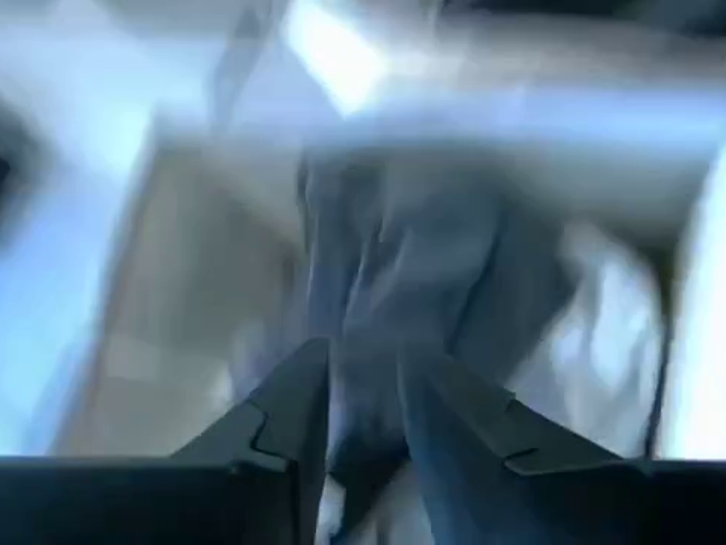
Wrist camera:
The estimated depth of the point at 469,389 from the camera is 8.0 cm.
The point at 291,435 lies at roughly 6.2 cm from the camera.
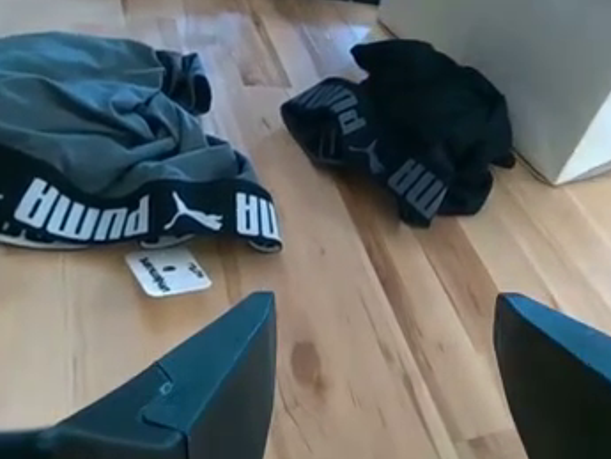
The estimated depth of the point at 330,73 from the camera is 53.9 cm.
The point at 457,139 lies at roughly 42.9 cm from the camera.
